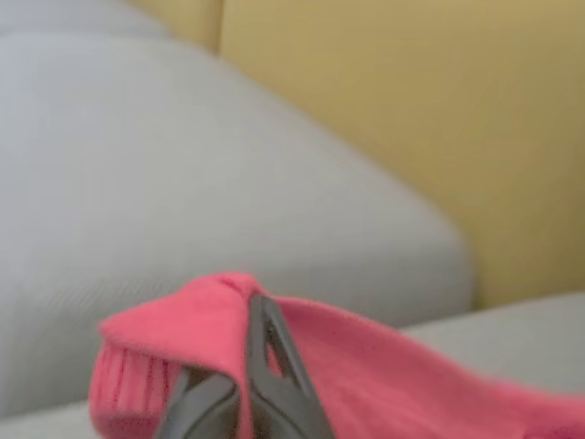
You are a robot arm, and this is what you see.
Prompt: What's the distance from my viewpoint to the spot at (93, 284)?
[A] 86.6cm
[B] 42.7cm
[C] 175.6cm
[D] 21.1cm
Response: [B] 42.7cm

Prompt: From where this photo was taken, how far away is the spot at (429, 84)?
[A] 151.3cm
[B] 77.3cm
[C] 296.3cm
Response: [B] 77.3cm

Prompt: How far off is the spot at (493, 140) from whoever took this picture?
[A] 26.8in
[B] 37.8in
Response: [A] 26.8in

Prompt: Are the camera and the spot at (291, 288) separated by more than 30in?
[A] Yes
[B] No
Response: [B] No

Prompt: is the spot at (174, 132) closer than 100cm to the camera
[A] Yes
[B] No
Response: [A] Yes

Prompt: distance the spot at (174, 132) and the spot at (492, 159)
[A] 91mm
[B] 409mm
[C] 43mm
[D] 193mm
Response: [B] 409mm

